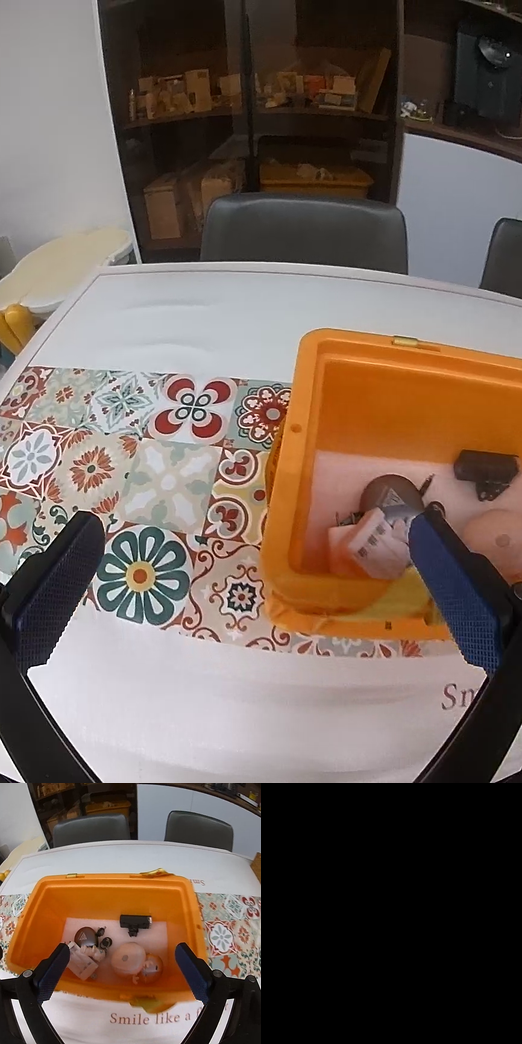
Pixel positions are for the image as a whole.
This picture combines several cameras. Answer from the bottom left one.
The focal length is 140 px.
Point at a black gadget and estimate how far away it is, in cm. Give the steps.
Position in the image: (135, 923)
Opposite edges: (120, 925), (150, 926)
Size in the image = √((150 − 120)² + (926 − 925)²) = 30 px
Actual size ≈ 6.7 cm
Depth = focal length × actual size ÷ size in the image = 140 × 6.7 ÷ 30 = 31.3 cm
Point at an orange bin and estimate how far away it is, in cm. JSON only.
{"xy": [111, 890], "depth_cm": 24.9}
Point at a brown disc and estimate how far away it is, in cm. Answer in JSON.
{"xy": [85, 937], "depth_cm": 28.4}
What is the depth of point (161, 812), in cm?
80.0
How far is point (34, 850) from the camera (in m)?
1.145
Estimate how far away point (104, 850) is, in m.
0.542
